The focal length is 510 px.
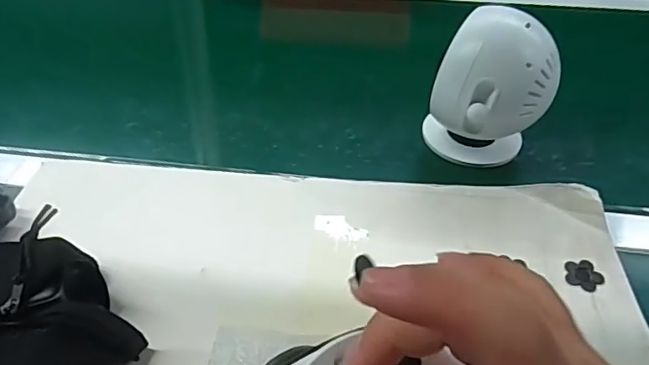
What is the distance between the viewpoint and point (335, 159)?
486 mm

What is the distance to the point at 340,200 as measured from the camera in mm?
441

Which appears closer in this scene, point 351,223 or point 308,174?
point 351,223

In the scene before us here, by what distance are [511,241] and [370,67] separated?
528 millimetres

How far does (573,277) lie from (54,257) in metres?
0.37

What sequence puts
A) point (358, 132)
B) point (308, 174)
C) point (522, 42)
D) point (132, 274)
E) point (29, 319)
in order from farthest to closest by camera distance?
point (358, 132) > point (308, 174) > point (522, 42) > point (132, 274) > point (29, 319)

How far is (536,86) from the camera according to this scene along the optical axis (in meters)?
0.42

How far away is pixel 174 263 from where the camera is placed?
0.38 m

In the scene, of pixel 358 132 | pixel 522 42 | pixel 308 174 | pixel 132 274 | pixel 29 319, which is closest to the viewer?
pixel 29 319

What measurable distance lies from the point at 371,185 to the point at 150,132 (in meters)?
0.23

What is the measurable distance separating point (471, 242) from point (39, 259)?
31.5 cm

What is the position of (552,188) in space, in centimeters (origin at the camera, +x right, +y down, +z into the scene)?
(19.1, 0.4, 44.0)

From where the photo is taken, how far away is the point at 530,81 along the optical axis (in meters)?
0.41

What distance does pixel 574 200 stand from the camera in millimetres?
431

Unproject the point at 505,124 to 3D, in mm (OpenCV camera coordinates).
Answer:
(151, -49, 435)

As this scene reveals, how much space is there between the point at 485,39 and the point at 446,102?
0.06 metres

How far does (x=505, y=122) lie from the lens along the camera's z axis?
1.420 feet

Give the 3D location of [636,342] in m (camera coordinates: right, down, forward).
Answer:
(0.207, 0.106, 0.356)

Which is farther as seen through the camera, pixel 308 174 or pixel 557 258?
pixel 308 174

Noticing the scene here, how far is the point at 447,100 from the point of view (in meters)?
0.43

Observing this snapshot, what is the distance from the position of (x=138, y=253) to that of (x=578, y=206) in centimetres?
35.3

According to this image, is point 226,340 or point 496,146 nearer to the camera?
point 226,340

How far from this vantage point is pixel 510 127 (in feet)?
1.44
